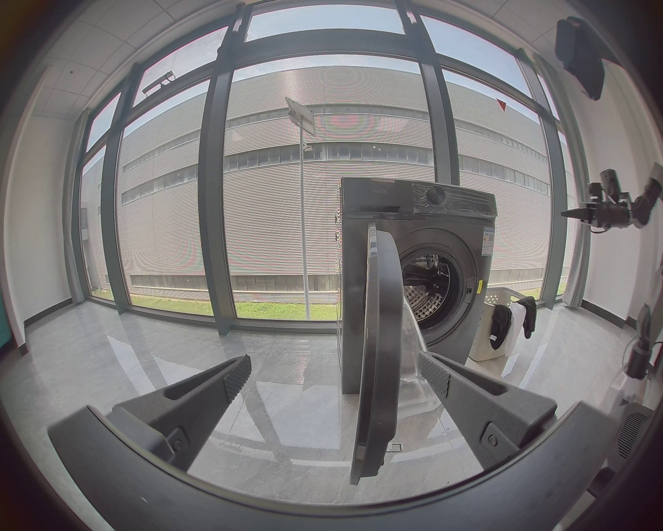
From where this photo was taken, how far away is the spot at pixel [301, 197] in cm? Round it. Answer: About 104 centimeters
The spot at pixel [388, 151] vs the spot at pixel [402, 182]: how much deeper into the scene is the first in cm? Round it. Answer: About 49 centimeters
Please tell me whether the spot at pixel [432, 230] or the spot at pixel [367, 163] is farther from the camera. Answer: The spot at pixel [367, 163]
what depth is the spot at pixel [250, 398] at
Answer in cm. Round it. Answer: About 63 centimeters
